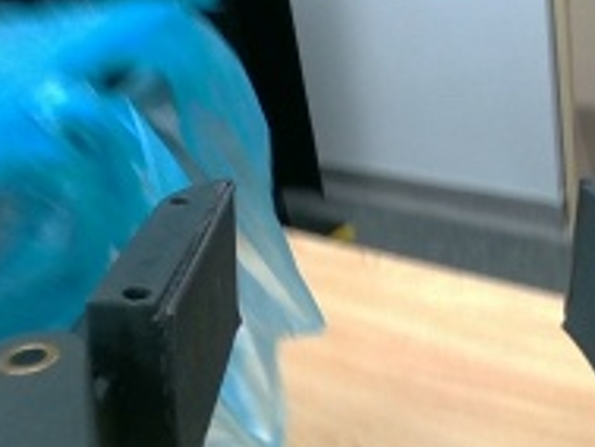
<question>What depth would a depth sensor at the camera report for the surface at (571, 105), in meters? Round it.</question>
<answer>1.5</answer>
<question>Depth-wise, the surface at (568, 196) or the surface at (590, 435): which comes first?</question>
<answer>surface at (590, 435)</answer>
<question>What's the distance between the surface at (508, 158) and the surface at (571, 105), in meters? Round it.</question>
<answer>0.2</answer>
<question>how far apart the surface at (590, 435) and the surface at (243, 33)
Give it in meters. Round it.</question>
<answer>1.4</answer>
